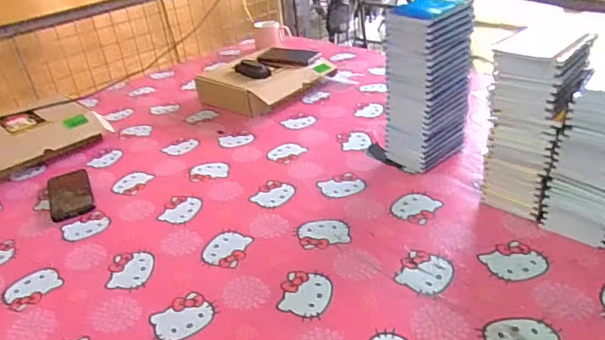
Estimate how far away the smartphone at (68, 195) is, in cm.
95.7
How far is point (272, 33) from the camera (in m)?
1.625
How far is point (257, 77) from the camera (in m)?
1.247
